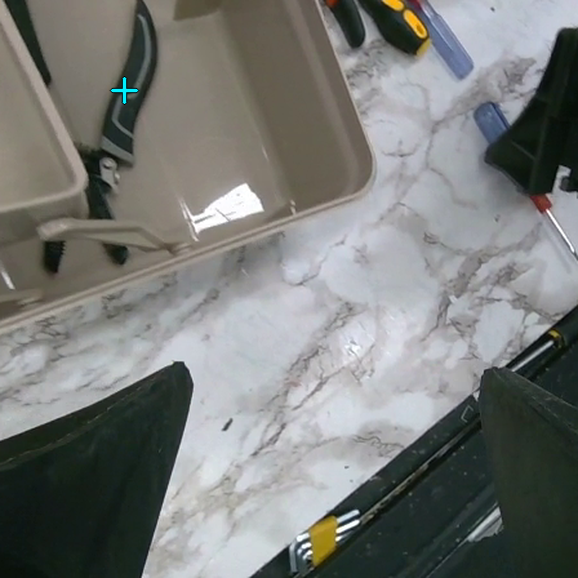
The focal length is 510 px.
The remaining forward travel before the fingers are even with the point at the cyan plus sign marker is 21.7 cm.
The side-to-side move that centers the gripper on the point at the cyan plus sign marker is 13.5 cm to the left.
